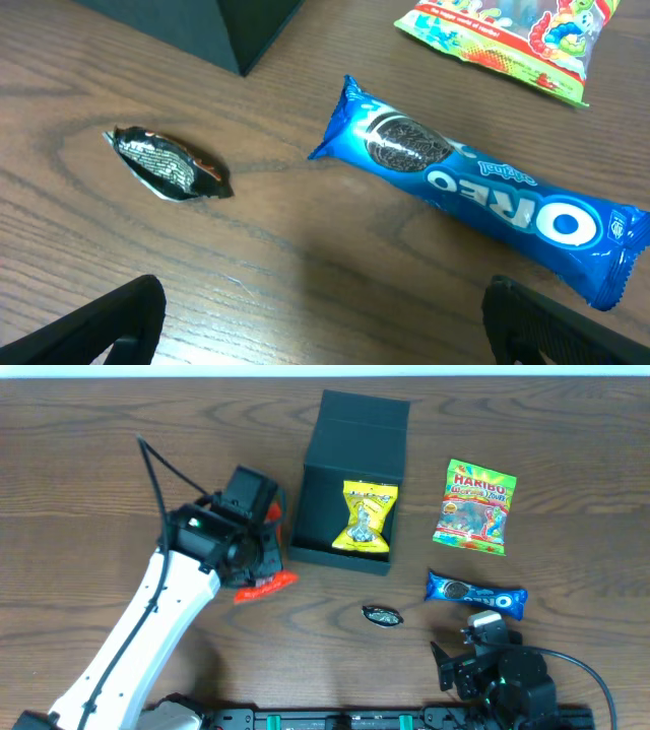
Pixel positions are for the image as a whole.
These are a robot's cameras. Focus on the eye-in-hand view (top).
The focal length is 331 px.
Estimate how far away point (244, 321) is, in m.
0.18
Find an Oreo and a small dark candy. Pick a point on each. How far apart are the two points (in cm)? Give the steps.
Oreo: pixel (487, 193), depth ~ 16.8 cm
Small dark candy: pixel (167, 165), depth ~ 19.1 cm
Difference in the image plane ~ 17.5 cm
Depth difference = 19.1 - 16.8 = 2.3 cm
Total distance = sqrt(difference in the image plane**2 + depth difference**2) = sqrt(17.5**2 + 2.3**2) = 17.7 cm
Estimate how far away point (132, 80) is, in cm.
24.6
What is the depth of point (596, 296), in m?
0.16
